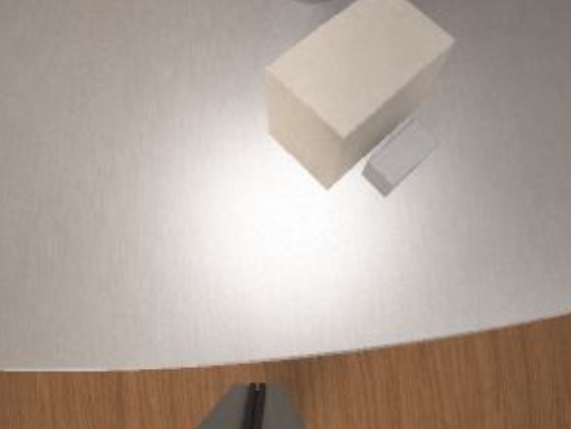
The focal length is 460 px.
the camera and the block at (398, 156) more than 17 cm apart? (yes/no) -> Yes.
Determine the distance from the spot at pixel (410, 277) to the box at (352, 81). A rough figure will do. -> 13 cm.
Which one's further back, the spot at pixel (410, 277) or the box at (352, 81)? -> The spot at pixel (410, 277).
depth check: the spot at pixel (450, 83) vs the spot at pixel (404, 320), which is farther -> The spot at pixel (450, 83).
